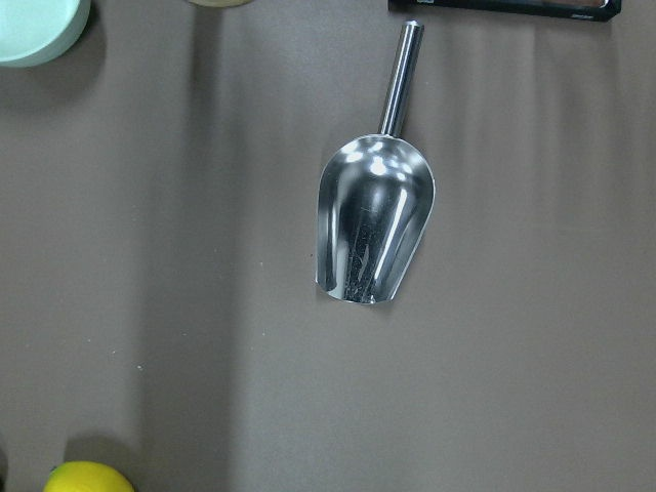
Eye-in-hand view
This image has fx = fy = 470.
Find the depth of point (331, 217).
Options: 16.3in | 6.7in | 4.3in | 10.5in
16.3in
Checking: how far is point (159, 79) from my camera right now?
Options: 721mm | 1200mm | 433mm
433mm
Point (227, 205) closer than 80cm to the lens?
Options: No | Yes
Yes
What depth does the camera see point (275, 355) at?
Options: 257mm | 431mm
431mm
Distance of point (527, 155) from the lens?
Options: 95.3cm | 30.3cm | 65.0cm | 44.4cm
44.4cm
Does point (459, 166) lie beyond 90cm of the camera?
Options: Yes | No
No
